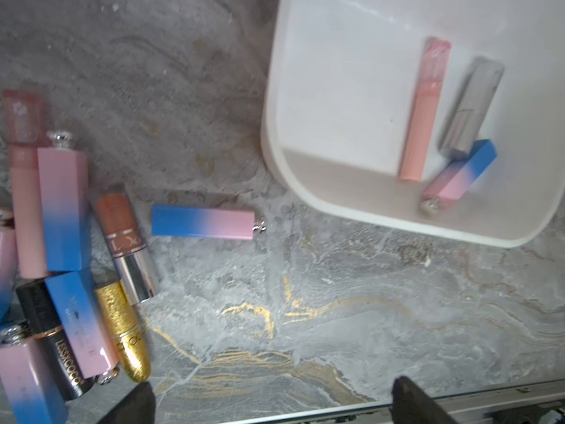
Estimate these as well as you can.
**Question:** To center the pink lip gloss at <433, 69> on the gripper's axis, what sideways and vertical motion is required (inches)? Answer in JSON. Use signs: + is right and up.
**Answer:** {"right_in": 5.4, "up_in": 4.3}

**Question:** Determine if the end effector, advanced 20in along its pointing direction, would still be short of the pink lip gloss at <433, 69>. Answer in JSON.
**Answer:** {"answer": false}

**Question:** Determine the left-right offset of the gold tube at <117, 312> from the fingertips. [inches] Answer in JSON. Use signs: + is right.
**Answer:** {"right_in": -4.2}

**Question:** What's the forward offset of the gold tube at <117, 312> from the fingertips along the tool axis (inches)? Answer in JSON.
**Answer:** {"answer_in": 3.0}

